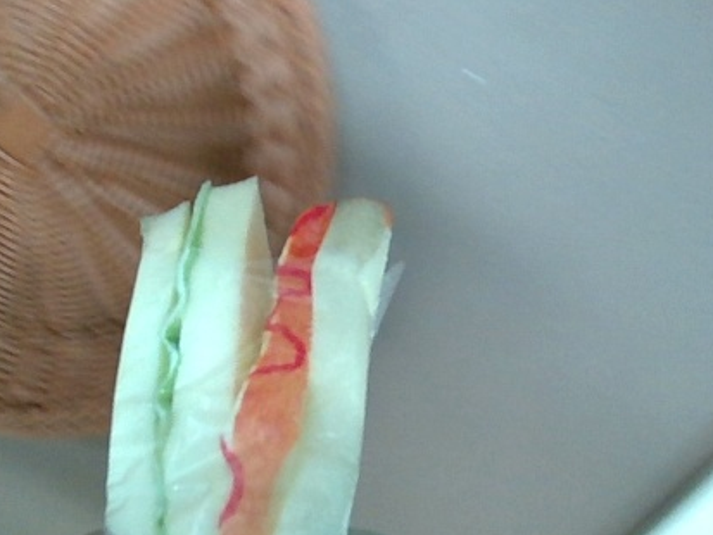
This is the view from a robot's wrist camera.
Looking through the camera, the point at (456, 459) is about 39.0 cm away.
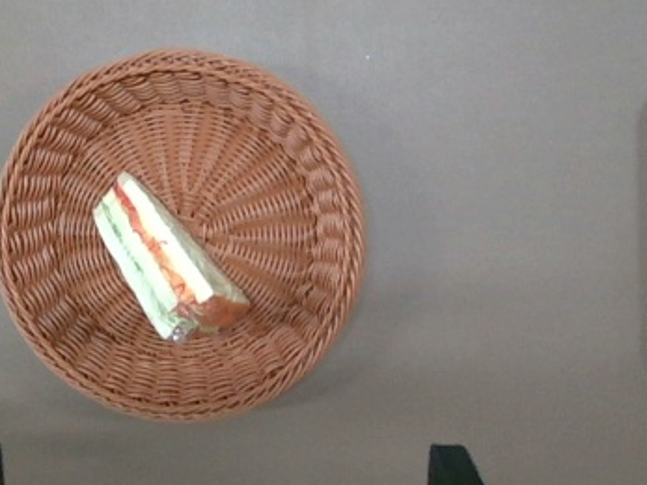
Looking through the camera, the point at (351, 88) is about 60.9 cm away.
